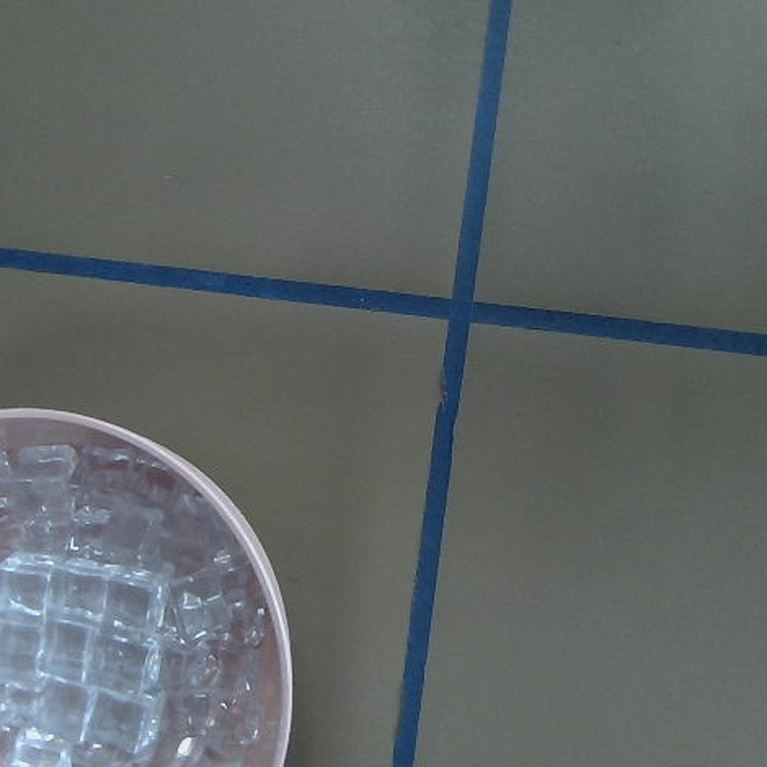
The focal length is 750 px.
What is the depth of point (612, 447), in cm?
35.6
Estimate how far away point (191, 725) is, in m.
0.32
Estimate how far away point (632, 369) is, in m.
0.36
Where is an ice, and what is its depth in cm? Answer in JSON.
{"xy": [123, 722], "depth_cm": 31.6}
